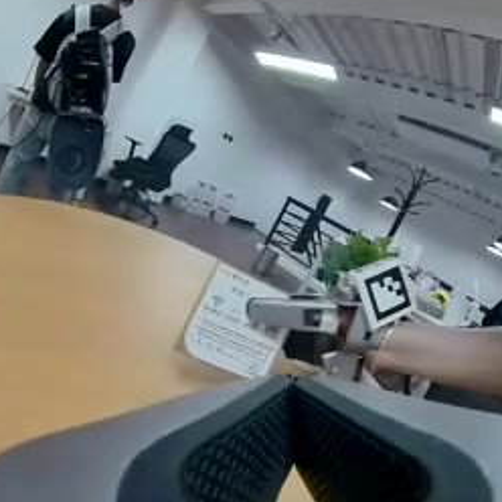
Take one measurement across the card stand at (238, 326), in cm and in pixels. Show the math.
True size ≈ 11.7 cm
Endpoints: (218, 367), (261, 282)
Size in pixels = √((261 − 218)² + (367 − 282)²) = 95 px
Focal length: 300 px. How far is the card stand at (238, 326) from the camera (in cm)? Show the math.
Depth = focal length × true size ÷ size in pixels = 300 × 11.7 ÷ 95 = 36.9 cm
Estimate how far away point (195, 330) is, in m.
0.342
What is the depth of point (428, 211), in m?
4.803
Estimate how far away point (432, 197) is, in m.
4.808
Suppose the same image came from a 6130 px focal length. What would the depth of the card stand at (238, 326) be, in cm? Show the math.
Depth = focal length × true size ÷ size in pixels = 6130 × 11.7 ÷ 95 = 755.0 cm
